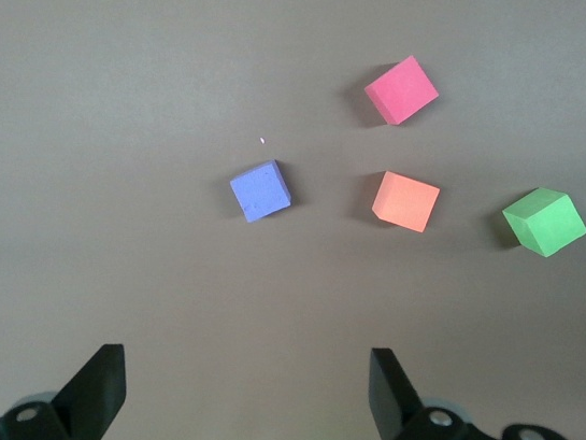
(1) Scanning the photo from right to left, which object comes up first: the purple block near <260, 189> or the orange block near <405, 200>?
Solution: the orange block
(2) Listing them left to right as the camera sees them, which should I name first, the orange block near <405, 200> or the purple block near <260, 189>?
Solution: the purple block
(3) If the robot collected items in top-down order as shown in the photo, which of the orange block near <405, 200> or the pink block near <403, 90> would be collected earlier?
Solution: the pink block
